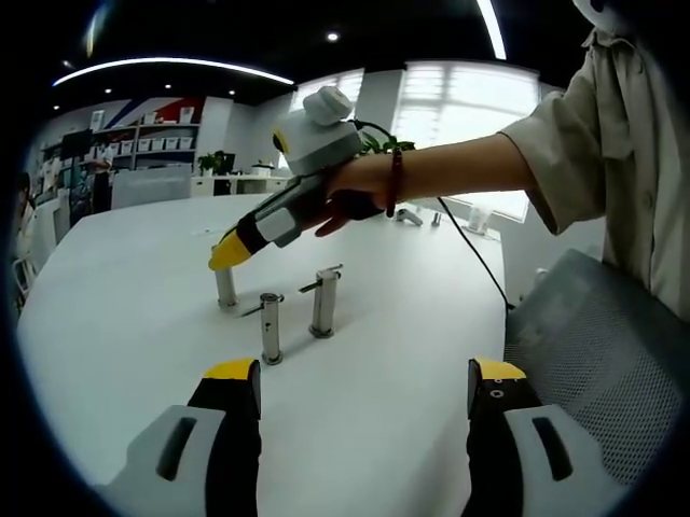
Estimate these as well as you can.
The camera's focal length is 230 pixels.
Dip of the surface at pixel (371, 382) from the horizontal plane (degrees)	0
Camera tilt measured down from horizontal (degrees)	21
